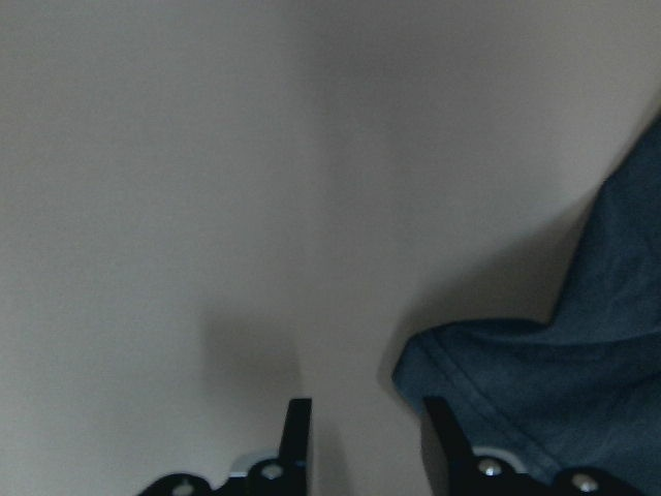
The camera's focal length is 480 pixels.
Range to the spot at column 594, row 474?
A: 10.4 cm
B: 5.9 cm

A

Give the depth of the spot at column 373, row 167 relative to the camera.
A: 9.3 cm
B: 4.8 cm
C: 18.3 cm
D: 2.4 cm

C

Would you say the spot at column 561, row 366 sits under 50 cm away from the camera?
A: Yes
B: No

A

between the spot at column 590, row 372 and the spot at column 351, row 119 which is further from camera
A: the spot at column 590, row 372
B: the spot at column 351, row 119

A

Work out how far the spot at column 634, row 196 is from the spot at column 351, row 119.
A: 5.9 cm
B: 12.5 cm
C: 18.2 cm
D: 8.6 cm

B

